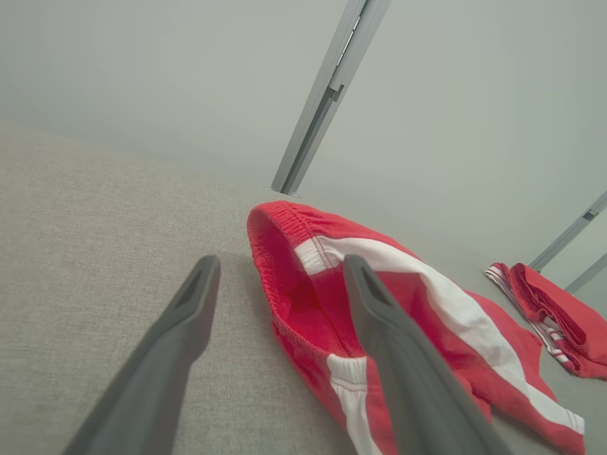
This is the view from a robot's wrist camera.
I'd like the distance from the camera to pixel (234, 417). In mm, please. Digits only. 159
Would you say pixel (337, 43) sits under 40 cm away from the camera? No.
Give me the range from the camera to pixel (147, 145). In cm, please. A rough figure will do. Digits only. 62
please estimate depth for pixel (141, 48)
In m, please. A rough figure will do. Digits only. 0.53
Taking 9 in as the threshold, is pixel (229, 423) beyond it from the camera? No.
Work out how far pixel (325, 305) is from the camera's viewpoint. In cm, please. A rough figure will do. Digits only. 23
